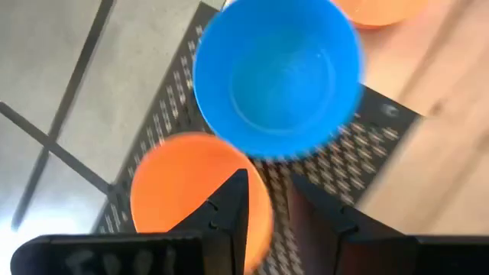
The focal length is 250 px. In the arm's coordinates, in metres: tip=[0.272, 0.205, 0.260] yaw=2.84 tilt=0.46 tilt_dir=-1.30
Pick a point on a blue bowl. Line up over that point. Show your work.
Blue bowl: pixel (279, 76)
Where the gripper would land: (292, 165)
Offset right in the image ≈ -0.007 m
Offset up in the image ≈ 0.074 m
Image right, in the arm's axes = (cos(yaw), sin(yaw)) = (cos(2.84), sin(2.84)) = (-0.955, 0.297)
Image up, in the arm's axes = (-sin(yaw), cos(yaw)) = (-0.297, -0.955)
Move = offset right * image right + offset up * image up = -0.007 * (-0.955, 0.297) + 0.074 * (-0.297, -0.955) = (-0.015, -0.073) m
New position = tip + move = (0.272, 0.205) + (-0.015, -0.073) = (0.257, 0.132) m
Distance to move = sqrt((-0.015)^2 + (-0.073)^2) = 0.075 m
Lined up already (within 0.02 m)? 0.075 >= 0.02, so no
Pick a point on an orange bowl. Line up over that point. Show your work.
Orange bowl: pixel (191, 183)
Where the gripper would land: (292, 165)
Offset right in the image ≈ -0.084 m
Offset up in the image ≈ -0.016 m
Image right, in the arm's axes = (cos(yaw), sin(yaw)) = (cos(2.84), sin(2.84)) = (-0.955, 0.297)
Image up, in the arm's axes = (-sin(yaw), cos(yaw)) = (-0.297, -0.955)
Move = offset right * image right + offset up * image up = -0.084 * (-0.955, 0.297) + (-0.016) * (-0.297, -0.955) = (0.085, -0.010) m
New position = tip + move = (0.272, 0.205) + (0.085, -0.010) = (0.357, 0.195) m
Distance to move = sqrt(0.085^2 + (-0.010)^2) = 0.086 m
Lined up already (within 0.02 m)? 0.086 >= 0.02, so no
